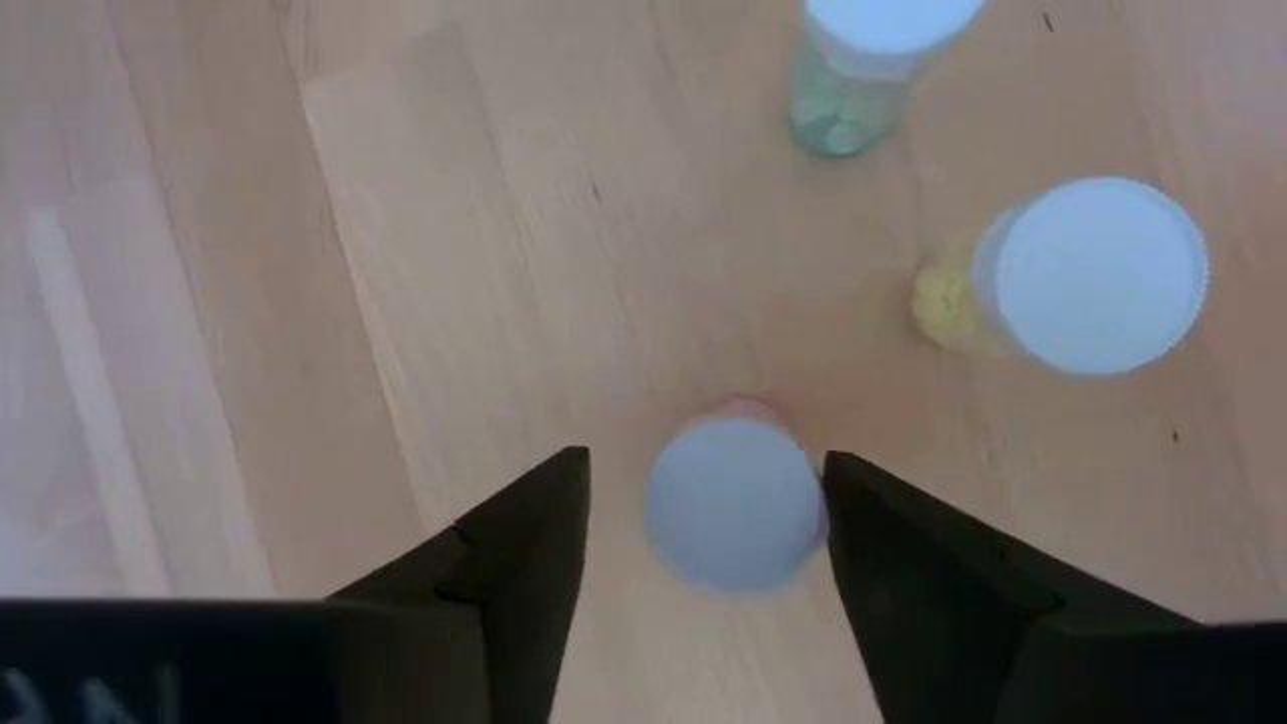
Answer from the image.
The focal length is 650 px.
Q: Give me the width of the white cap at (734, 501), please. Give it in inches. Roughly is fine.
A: 1 in wide.
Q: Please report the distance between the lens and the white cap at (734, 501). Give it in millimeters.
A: Around 97 mm.
